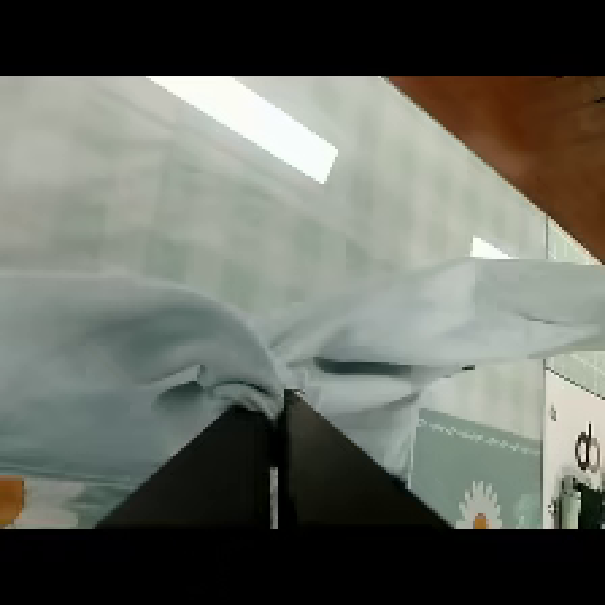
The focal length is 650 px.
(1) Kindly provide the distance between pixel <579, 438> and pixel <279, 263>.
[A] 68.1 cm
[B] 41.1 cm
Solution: [A]
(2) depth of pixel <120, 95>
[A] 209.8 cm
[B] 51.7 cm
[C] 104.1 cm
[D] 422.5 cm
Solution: [B]
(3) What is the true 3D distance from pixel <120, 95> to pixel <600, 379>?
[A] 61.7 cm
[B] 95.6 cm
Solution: [B]
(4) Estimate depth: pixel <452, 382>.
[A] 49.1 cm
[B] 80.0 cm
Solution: [B]
